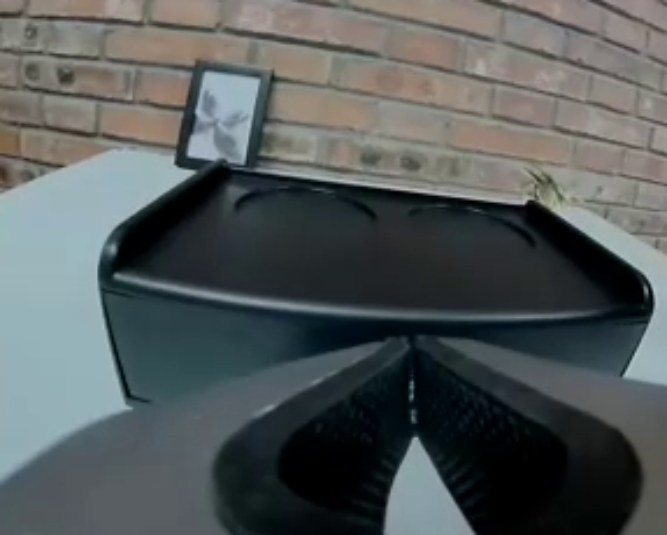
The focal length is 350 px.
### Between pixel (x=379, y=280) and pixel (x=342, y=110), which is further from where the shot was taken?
pixel (x=342, y=110)

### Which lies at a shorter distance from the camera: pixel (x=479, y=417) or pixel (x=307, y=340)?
pixel (x=479, y=417)

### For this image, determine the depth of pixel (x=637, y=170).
0.495 m

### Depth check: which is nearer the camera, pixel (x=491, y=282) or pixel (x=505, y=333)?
pixel (x=505, y=333)

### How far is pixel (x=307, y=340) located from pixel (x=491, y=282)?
0.087 m

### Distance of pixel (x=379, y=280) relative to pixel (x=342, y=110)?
0.383 m

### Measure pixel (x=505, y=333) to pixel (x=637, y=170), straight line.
0.649 m

